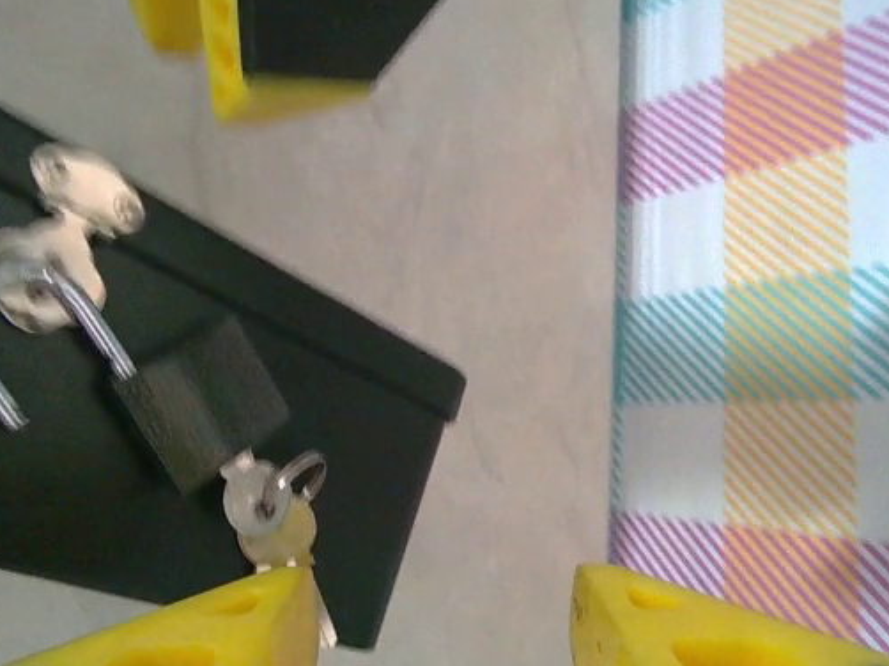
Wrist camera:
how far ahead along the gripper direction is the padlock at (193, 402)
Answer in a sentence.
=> In the pointing direction, the distance still to close between the jaws and the padlock at (193, 402) is 6.2 cm.
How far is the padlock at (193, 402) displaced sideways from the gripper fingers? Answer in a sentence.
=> The horizontal offset in the image from the tool tip to the padlock at (193, 402) is 5.4 cm to the left.
